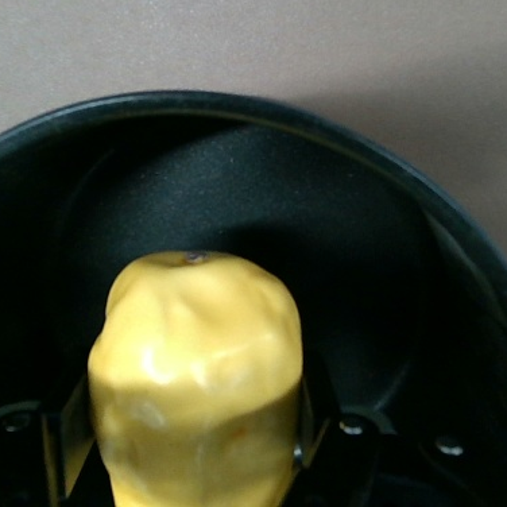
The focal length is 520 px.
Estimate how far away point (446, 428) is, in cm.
16.7
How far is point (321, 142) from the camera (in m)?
0.111
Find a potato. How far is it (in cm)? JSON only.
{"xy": [196, 378], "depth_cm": 12.6}
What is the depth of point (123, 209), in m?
0.195
